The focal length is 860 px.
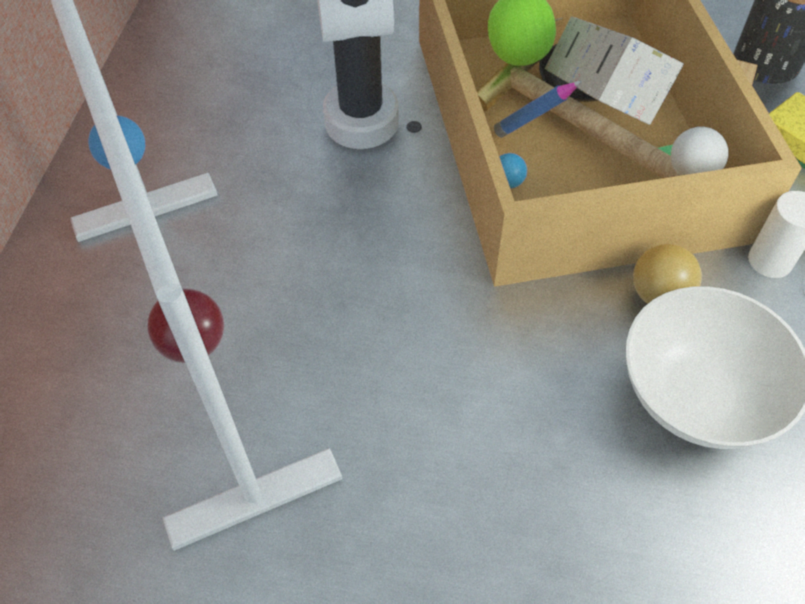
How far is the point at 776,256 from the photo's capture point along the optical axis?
0.89 metres

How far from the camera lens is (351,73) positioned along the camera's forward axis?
3.117 feet

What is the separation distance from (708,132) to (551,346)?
272 millimetres

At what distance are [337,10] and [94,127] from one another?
341 mm

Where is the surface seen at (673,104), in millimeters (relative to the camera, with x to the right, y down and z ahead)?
(333, -243, 1060)

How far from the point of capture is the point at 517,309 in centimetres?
89.9

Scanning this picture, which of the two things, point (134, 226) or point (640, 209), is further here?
point (640, 209)

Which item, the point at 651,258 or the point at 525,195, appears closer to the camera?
the point at 651,258

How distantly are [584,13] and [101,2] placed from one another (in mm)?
618

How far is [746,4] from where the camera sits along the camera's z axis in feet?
3.83

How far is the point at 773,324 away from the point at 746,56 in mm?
413

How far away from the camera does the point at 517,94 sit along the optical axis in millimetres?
1072

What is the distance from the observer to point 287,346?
0.88 metres

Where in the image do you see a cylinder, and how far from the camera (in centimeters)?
[781,237], 87.0 centimeters

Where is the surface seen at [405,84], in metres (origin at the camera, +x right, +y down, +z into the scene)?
(0.004, -0.274, 1.087)

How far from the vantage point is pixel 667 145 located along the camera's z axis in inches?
40.24

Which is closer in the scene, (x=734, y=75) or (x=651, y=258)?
(x=651, y=258)

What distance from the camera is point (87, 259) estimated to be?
3.079 feet

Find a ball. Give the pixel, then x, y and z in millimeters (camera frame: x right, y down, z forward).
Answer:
(513, 169), at (123, -147, 955)
